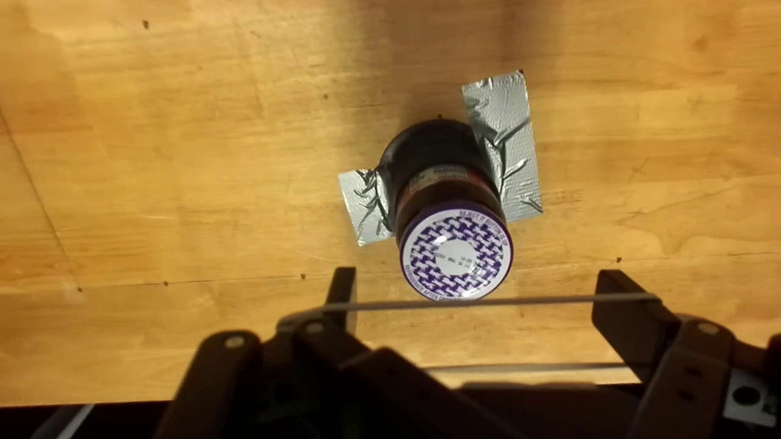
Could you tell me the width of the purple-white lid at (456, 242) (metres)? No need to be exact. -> 0.06
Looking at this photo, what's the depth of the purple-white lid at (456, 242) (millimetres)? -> 246
